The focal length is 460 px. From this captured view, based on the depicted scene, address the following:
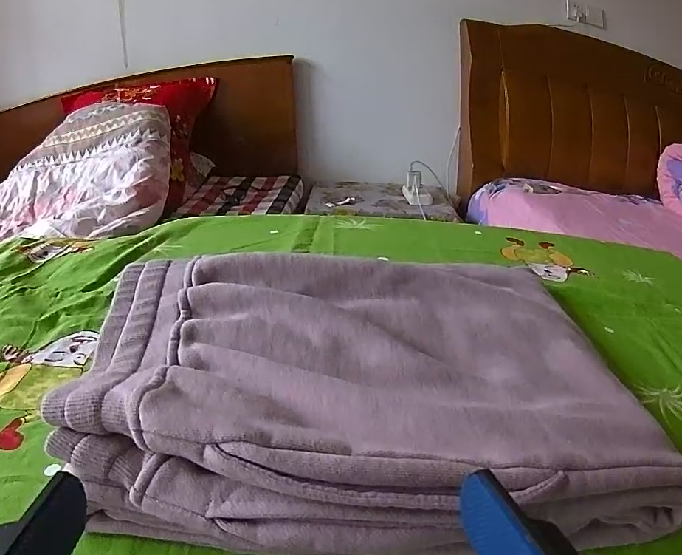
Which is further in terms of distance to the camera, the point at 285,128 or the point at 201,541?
the point at 285,128

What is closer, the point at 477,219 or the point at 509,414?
the point at 509,414

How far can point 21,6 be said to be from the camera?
1300 millimetres

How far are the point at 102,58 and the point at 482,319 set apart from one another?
1.763 metres

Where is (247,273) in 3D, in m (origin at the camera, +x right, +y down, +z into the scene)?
(-0.058, -0.003, 0.284)

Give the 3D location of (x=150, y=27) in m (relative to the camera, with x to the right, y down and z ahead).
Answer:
(-0.652, -0.958, 1.412)

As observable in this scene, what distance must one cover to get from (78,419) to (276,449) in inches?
3.24

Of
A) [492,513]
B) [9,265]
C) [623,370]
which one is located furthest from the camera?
[9,265]

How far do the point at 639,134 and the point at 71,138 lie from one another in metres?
1.948

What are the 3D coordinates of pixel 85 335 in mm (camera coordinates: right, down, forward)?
(-205, 42, 326)

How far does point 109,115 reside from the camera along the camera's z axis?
1225 millimetres

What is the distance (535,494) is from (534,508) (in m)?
0.014

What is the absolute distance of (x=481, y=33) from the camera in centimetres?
136.4

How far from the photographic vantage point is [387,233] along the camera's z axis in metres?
0.551

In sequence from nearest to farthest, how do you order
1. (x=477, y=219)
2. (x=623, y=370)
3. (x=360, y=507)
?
(x=360, y=507) < (x=623, y=370) < (x=477, y=219)

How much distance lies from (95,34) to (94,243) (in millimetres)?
1407

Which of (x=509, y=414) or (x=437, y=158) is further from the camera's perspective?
(x=437, y=158)

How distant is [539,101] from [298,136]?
860 mm

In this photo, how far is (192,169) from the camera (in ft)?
4.713

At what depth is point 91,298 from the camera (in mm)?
379

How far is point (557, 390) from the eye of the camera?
0.205 m

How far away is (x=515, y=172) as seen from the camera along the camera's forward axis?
4.805ft

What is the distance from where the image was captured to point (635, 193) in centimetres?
143.7
